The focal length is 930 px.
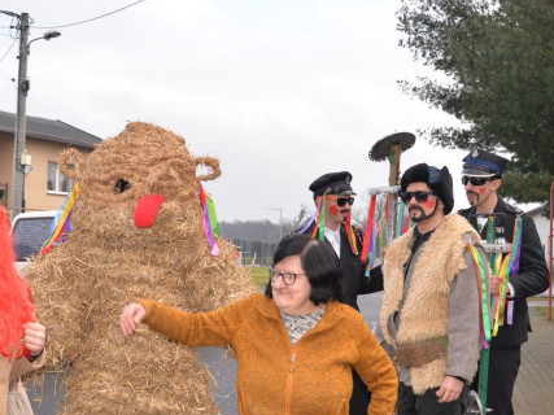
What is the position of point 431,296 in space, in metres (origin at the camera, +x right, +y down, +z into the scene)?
(0.79, 0.45, 4.73)

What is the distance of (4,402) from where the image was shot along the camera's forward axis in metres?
2.89

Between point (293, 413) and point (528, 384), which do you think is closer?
point (293, 413)

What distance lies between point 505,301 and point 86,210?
8.04 feet

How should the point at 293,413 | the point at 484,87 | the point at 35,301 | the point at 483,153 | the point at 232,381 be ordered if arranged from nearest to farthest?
the point at 293,413 → the point at 35,301 → the point at 483,153 → the point at 232,381 → the point at 484,87

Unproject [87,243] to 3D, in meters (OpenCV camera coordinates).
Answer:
(-0.89, 0.17, 4.42)

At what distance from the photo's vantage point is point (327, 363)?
135 inches

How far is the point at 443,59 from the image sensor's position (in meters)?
15.9

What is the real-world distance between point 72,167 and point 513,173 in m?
13.8

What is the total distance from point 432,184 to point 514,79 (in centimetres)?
753

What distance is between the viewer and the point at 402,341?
15.7ft

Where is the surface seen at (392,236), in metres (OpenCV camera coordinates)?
(0.80, 0.20, 6.42)

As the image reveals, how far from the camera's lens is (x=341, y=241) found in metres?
5.61

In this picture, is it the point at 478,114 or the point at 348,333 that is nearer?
the point at 348,333

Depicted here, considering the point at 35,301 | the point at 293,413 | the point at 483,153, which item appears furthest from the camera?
the point at 483,153

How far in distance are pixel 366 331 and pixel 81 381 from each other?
56.5 inches

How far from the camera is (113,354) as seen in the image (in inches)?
165

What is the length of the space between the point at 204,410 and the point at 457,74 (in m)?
10.9

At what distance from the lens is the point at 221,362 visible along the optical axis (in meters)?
12.2

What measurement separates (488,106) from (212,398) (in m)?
9.41

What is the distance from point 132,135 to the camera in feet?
15.2

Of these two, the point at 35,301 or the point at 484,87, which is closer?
the point at 35,301

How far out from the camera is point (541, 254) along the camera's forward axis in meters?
5.33
